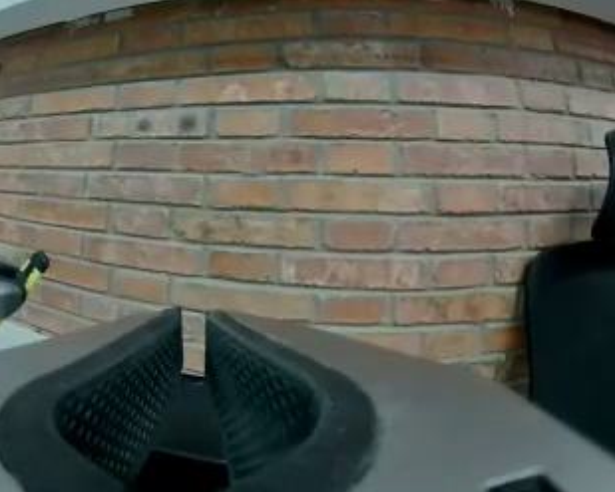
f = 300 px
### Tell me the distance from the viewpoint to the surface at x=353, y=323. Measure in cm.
53.9 cm

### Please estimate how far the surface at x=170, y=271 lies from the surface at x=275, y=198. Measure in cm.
22.6 cm

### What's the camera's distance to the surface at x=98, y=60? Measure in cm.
42.1 cm

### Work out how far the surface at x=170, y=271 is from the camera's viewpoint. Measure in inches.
19.7 in

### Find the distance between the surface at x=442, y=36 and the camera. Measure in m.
0.481 m

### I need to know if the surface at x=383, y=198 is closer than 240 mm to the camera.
no

